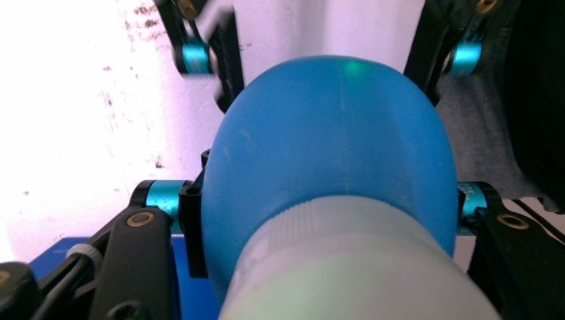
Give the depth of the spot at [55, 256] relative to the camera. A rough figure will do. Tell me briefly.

The z-distance from the camera to the spot at [55, 256] is 12 in.

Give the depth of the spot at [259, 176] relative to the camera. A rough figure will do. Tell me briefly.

The z-distance from the camera to the spot at [259, 176] is 3 in.

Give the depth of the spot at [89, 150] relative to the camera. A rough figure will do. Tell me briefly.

The z-distance from the camera to the spot at [89, 150] is 12 in.

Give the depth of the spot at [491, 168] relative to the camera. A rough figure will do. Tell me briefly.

The z-distance from the camera to the spot at [491, 168] is 14 in.

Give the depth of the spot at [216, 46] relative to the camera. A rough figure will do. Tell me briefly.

The z-distance from the camera to the spot at [216, 46] is 4 in.

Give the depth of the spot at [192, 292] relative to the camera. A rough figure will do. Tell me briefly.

The z-distance from the camera to the spot at [192, 292] is 10 in.

